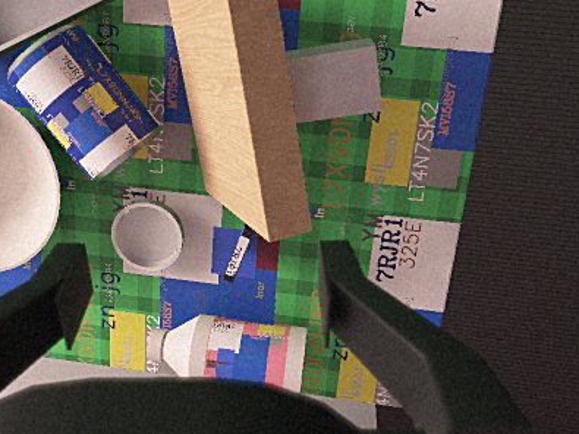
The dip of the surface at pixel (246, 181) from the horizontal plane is 63°.
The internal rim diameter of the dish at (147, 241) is 0.060 m.
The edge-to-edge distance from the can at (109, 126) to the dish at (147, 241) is 0.035 m.
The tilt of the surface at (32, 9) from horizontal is 0°.
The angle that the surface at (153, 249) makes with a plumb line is 90°.
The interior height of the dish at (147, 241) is 0.013 m.
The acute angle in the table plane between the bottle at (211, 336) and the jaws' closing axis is 5°.
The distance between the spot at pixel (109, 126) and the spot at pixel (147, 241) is 0.138 m.
